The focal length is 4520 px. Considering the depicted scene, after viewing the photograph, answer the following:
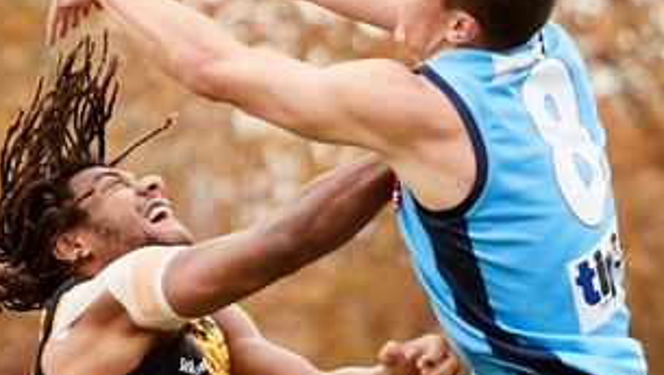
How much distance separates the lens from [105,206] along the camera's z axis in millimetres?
13096

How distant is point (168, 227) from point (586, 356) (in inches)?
88.3

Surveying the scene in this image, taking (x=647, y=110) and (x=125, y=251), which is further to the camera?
(x=647, y=110)

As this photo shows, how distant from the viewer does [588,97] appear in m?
11.7

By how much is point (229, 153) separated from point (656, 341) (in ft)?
22.7

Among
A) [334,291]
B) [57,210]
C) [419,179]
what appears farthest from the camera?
[334,291]

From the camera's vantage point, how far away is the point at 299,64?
1115 cm

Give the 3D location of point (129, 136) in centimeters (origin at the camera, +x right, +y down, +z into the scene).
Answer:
(-164, -42, 3666)

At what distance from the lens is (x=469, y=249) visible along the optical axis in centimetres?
1093

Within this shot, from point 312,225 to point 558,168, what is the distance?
0.86m

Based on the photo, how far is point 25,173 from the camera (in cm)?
1318

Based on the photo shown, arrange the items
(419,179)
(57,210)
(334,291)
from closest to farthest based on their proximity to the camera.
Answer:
(419,179) → (57,210) → (334,291)

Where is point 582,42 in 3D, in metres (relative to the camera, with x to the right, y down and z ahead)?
(2.09, -1.21, 37.77)

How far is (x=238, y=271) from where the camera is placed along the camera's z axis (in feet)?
37.8

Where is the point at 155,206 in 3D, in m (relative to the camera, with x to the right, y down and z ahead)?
(-0.51, 0.05, 13.10)

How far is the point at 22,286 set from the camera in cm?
1327

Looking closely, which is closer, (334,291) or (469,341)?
(469,341)

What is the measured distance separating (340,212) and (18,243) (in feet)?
5.94

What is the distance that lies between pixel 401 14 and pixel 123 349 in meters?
1.49

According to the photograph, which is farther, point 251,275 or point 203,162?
point 203,162

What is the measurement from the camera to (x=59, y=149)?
43.8 feet

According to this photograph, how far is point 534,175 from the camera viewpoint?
35.8 ft

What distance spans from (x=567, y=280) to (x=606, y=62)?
2808 cm
